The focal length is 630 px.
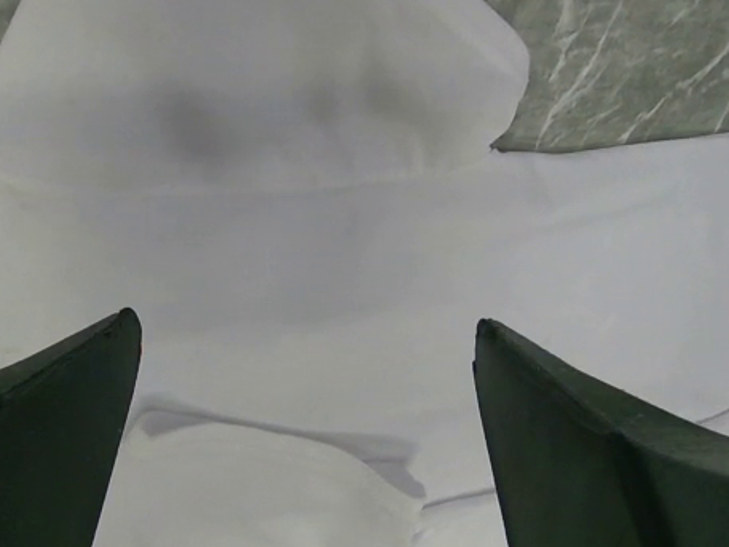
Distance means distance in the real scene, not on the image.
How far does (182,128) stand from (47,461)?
0.137m

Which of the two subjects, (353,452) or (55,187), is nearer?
(55,187)

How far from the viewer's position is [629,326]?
14.36 inches

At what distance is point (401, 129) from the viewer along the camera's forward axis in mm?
247

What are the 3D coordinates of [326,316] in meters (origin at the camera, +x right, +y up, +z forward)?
(-0.017, -0.018, 0.270)

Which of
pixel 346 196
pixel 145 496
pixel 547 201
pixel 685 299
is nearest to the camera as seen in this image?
pixel 346 196

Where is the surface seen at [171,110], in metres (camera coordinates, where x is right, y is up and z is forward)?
(-0.065, 0.055, 0.206)

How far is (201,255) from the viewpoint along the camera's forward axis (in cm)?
23.4

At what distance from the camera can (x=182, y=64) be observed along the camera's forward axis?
20.2 cm

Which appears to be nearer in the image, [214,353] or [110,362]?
[110,362]

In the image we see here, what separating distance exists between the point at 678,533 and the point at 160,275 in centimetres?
19.9

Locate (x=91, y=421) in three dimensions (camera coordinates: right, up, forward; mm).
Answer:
(-53, -29, 118)

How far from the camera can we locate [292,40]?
21.4cm

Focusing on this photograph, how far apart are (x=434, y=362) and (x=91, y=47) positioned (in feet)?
0.675

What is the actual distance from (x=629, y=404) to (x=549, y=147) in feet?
0.682

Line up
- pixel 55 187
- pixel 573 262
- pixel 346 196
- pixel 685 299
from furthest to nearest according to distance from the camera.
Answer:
1. pixel 685 299
2. pixel 573 262
3. pixel 346 196
4. pixel 55 187

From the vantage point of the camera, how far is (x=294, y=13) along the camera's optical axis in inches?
8.27

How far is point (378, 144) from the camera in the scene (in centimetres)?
24.5

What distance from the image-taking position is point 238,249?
23.9 cm

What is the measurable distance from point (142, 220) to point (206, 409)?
0.090 metres

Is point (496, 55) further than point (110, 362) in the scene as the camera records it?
Yes

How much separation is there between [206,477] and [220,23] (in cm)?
19.4

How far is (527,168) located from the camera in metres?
0.283
